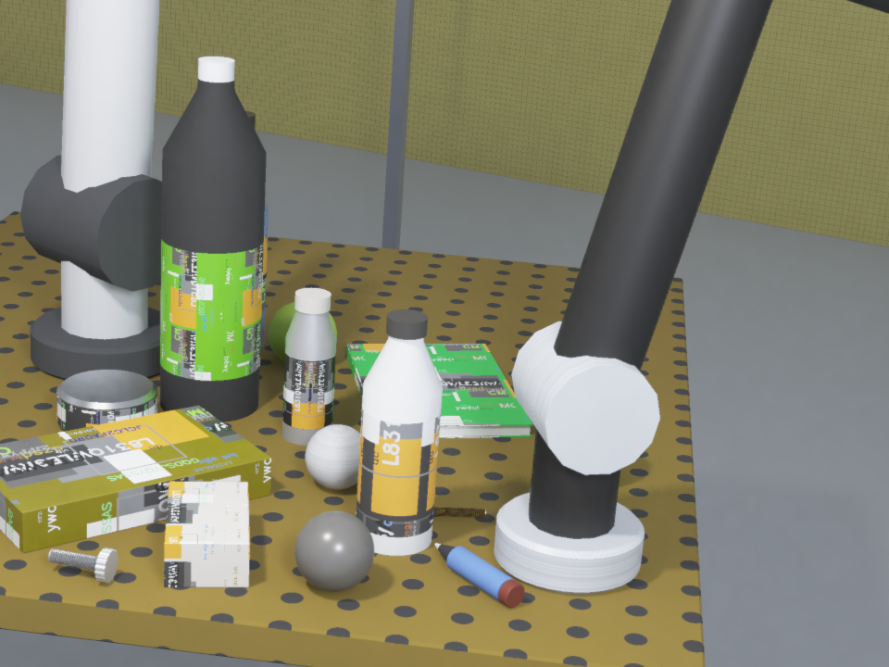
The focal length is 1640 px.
I want to know how far the ball near column 334, row 457 is from the camera.

1.30 m

Which is further into the scene, the spot at column 190, row 85 or the bottle near column 308, row 367?

the spot at column 190, row 85

Of the two, the spot at column 207, row 388 and the spot at column 601, row 291, which is closest to the camera?

the spot at column 601, row 291

Depth of the bolt near column 459, row 512 from the viewer?

1.28 m

How far off is the spot at column 441, row 98 from whoever took this picture?

4.97 m

The spot at column 496, row 423 — depth?

1.45 m

does the spot at column 547, row 408 sit further than 2 m away from the lens

no

what depth is the spot at column 326, row 487 at

1.33 m

